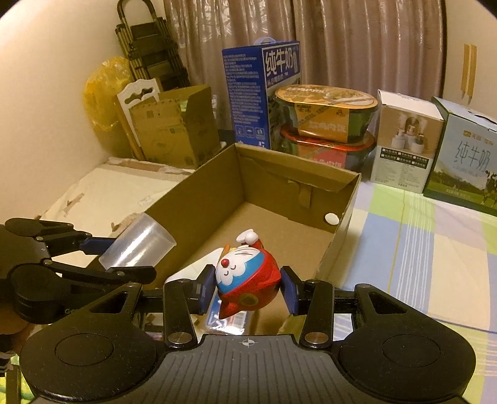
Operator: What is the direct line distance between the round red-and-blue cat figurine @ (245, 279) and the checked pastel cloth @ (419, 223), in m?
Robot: around 0.406 m
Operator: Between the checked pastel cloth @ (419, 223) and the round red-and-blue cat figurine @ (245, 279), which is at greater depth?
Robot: the checked pastel cloth
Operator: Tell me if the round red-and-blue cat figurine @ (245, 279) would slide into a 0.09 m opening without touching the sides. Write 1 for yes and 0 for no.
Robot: 1
